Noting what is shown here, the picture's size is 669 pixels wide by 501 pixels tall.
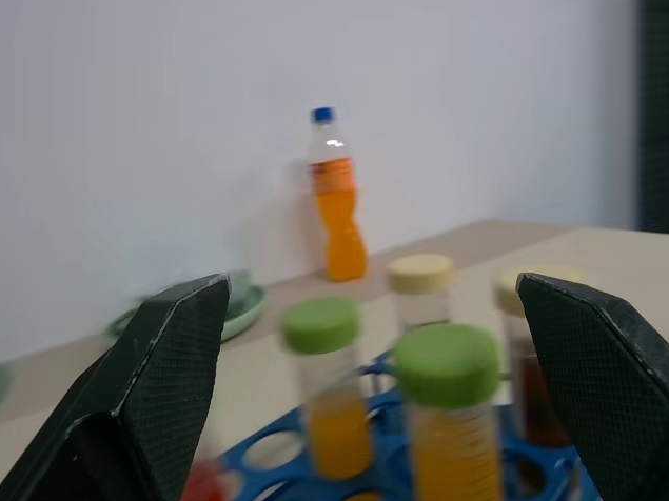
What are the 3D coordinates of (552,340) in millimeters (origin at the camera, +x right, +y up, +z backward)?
(46, -19, -86)

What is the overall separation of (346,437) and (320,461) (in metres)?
0.017

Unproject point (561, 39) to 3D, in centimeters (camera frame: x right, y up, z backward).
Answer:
(48.0, 44.8, -86.7)

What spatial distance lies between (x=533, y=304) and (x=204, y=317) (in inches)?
2.85

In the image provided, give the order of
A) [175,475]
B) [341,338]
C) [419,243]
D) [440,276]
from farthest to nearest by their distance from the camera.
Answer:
[419,243] → [440,276] → [341,338] → [175,475]

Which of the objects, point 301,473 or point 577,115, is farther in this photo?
point 577,115

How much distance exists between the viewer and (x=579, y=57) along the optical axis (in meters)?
0.900

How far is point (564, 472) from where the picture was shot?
0.543 ft

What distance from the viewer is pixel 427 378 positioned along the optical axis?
4.95 inches

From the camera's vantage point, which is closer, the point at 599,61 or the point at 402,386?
the point at 402,386

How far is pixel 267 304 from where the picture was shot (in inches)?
22.57

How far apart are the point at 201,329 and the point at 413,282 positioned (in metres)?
0.145

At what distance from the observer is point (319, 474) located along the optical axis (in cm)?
18.5

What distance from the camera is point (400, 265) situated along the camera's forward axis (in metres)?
0.223

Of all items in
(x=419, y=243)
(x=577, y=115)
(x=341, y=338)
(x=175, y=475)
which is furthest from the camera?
(x=577, y=115)

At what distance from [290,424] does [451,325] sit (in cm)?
12.1

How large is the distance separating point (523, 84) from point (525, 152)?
136 mm

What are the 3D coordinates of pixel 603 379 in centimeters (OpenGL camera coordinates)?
(4.6, -2.2, -7.0)

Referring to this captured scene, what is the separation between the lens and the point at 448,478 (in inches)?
5.37

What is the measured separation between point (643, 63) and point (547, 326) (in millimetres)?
1230

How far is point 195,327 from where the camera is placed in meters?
0.079

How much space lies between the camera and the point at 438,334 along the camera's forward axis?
140mm

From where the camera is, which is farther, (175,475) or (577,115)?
(577,115)
